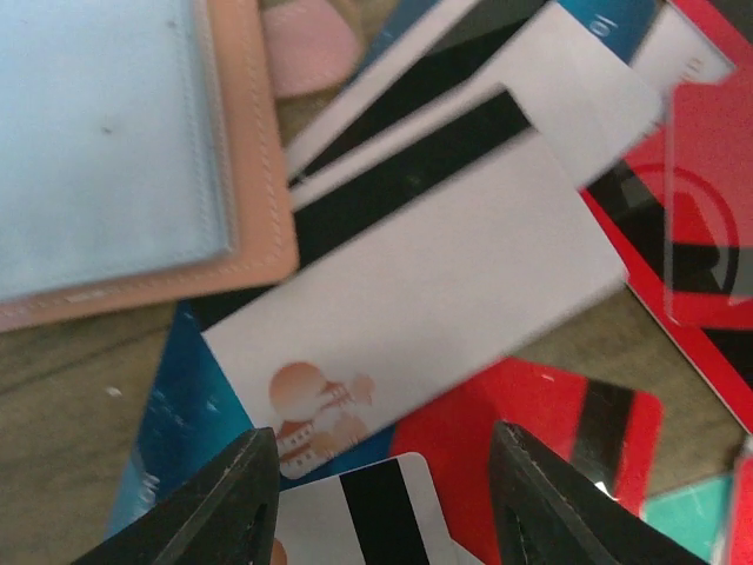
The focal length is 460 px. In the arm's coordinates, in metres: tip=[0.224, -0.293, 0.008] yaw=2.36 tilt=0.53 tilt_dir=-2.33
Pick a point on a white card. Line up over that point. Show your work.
White card: pixel (372, 514)
Spot straight below the gripper: (384, 452)
Offset right in the image ≈ -0.003 m
Offset up in the image ≈ -0.013 m
Image right, in the arm's axes = (cos(yaw), sin(yaw)) = (cos(2.36), sin(2.36)) = (-0.710, 0.704)
Image up, in the arm's axes = (-sin(yaw), cos(yaw)) = (-0.704, -0.710)
Move = offset right · image right + offset up · image up = -0.003 · (-0.710, 0.704) + (-0.013) · (-0.704, -0.710) = (0.011, 0.007) m
New position = tip + move = (0.224, -0.293) + (0.011, 0.007) = (0.235, -0.286) m
Length of the move = √(0.011² + 0.007²) = 0.013 m
Lined up to begin with (within 0.02 m)? 0.013 < 0.02, so yes
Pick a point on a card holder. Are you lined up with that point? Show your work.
Card holder: pixel (262, 258)
Spot straight below the gripper: (384, 452)
Offset right in the image ≈ -0.025 m
Offset up in the image ≈ 0.040 m
Image right, in the arm's axes = (cos(yaw), sin(yaw)) = (cos(2.36), sin(2.36)) = (-0.710, 0.704)
Image up, in the arm's axes = (-sin(yaw), cos(yaw)) = (-0.704, -0.710)
Move = offset right · image right + offset up · image up = -0.025 · (-0.710, 0.704) + 0.040 · (-0.704, -0.710) = (-0.010, -0.046) m
New position = tip + move = (0.224, -0.293) + (-0.010, -0.046) = (0.214, -0.339) m
Length of the move = √((-0.010)² + (-0.046)²) = 0.047 m
Lined up (within 0.02 m)? 0.047 ≥ 0.02, so no
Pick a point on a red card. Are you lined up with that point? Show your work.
Red card: pixel (710, 130)
Spot straight below the gripper: (384, 452)
Offset right in the image ≈ 0.072 m
Offset up in the image ≈ 0.068 m
Image right, in the arm's axes = (cos(yaw), sin(yaw)) = (cos(2.36), sin(2.36)) = (-0.710, 0.704)
Image up, in the arm's axes = (-sin(yaw), cos(yaw)) = (-0.704, -0.710)
Move = offset right · image right + offset up · image up = 0.072 · (-0.710, 0.704) + 0.068 · (-0.704, -0.710) = (-0.099, 0.002) m
New position = tip + move = (0.224, -0.293) + (-0.099, 0.002) = (0.125, -0.291) m
Length of the move = √((-0.099)² + 0.002²) = 0.099 m
Lined up (within 0.02 m)? 0.099 ≥ 0.02, so no
